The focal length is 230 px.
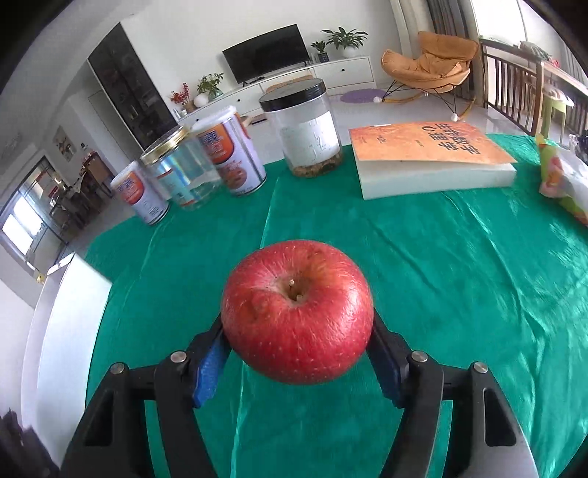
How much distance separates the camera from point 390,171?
21.1cm

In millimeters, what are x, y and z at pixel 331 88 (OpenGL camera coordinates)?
(365, 1751, -1924)

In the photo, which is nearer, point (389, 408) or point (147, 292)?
point (389, 408)

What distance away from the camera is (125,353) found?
0.209 m

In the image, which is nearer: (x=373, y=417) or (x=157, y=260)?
(x=373, y=417)

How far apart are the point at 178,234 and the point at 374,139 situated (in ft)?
1.000

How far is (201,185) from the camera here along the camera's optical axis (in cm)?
32.0

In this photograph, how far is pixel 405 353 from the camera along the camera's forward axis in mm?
72

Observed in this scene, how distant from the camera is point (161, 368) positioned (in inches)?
2.45

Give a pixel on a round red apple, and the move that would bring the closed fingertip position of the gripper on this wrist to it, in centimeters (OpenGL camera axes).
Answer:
(297, 312), offset (-0.1, 1.6, 5.4)

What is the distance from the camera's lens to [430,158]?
19.1 cm

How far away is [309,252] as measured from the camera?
0.093 meters

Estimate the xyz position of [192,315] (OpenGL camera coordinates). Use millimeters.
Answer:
(-109, -66, -213)

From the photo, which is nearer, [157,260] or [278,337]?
[278,337]

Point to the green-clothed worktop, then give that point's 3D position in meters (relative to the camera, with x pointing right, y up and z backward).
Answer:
(460, 265), at (0.137, -0.011, -0.155)

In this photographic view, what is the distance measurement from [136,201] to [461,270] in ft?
1.524

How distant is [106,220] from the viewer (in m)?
2.303

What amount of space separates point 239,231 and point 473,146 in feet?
1.028

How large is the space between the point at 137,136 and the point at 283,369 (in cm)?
365.1
